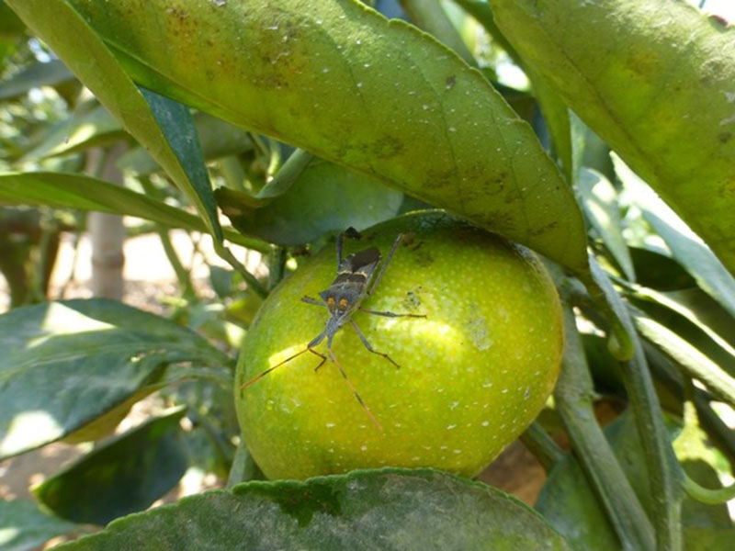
Question: How far should the jaws open to grab the green citrus fruit near 434,354 in centimeters? Tell me briefly.
Answer: Somewhere near 6.6 cm.

Question: Which one is farther, camera-wise: the green citrus fruit near 434,354 or the green leaf near 312,205? Tell me briefly.
Answer: It's the green leaf.

Question: How far is the insect on fruit near 346,305 away from the green leaf near 312,205 in centimeters? Tell me briefly.
Answer: Approximately 4.7 cm.

Question: depth of the insect on fruit near 346,305
Measure in centimeters. Tell me briefly.
Answer: I'd say 21.2 cm.

